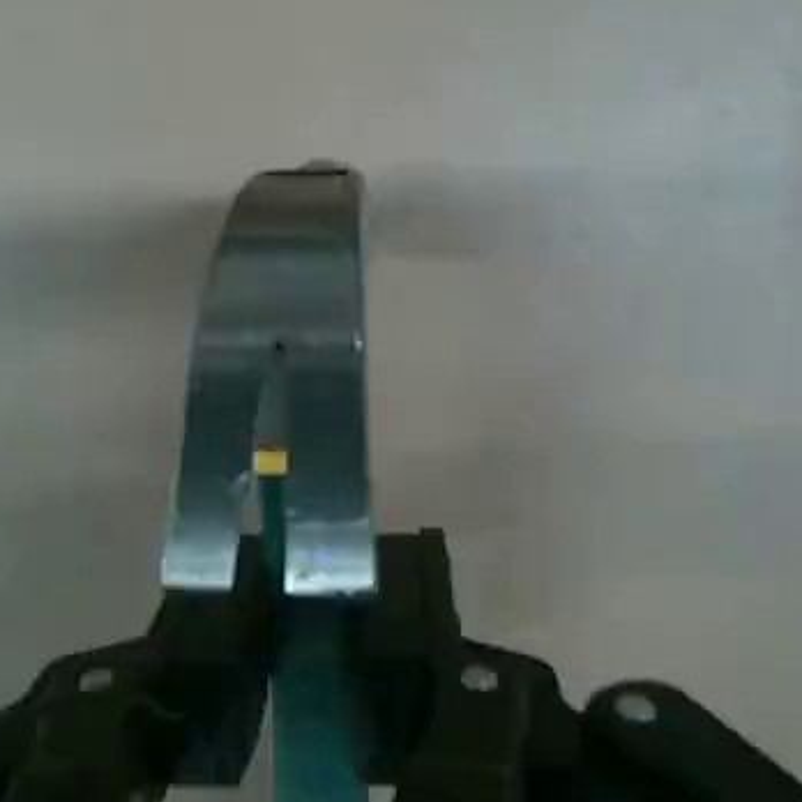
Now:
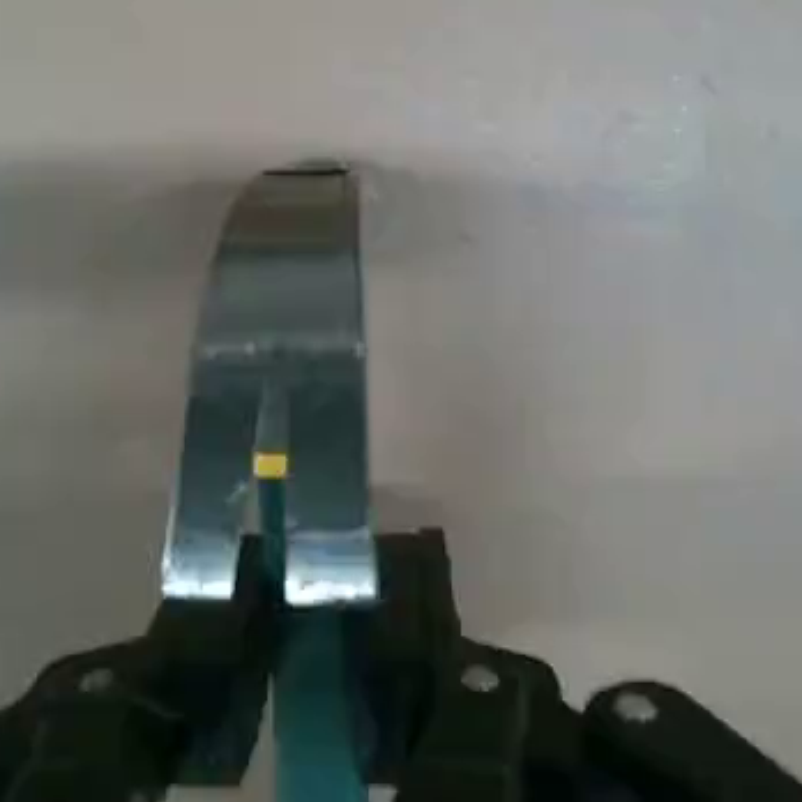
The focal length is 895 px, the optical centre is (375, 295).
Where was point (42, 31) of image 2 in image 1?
[200, 79]
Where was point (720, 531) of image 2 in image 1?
out of view
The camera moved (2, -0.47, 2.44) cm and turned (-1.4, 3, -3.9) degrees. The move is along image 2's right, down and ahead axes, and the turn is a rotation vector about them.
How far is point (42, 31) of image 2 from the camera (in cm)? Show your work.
Same point in image 1: (200, 79)
Lens distortion: small
With the camera's turn undone = (200, 79) rotated by (1.4, -3, 3.9) degrees = (166, 40)
Parallax in x = 166 - 42 = 124 px
Pixels from centre = 166 - 375 = -209 px
Depth = (focal length * move right - pixels from centre * move ahead) / parallax = (895 * 2 - (-209) * 2.44) / 124 = (1790 - (-509.96)) / 124 = 2299.96 / 124 = 18.5 cm
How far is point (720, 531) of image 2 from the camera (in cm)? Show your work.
Same point in image 1: out of view, so can't triangulate
Estimated depth ~ 20.0 cm
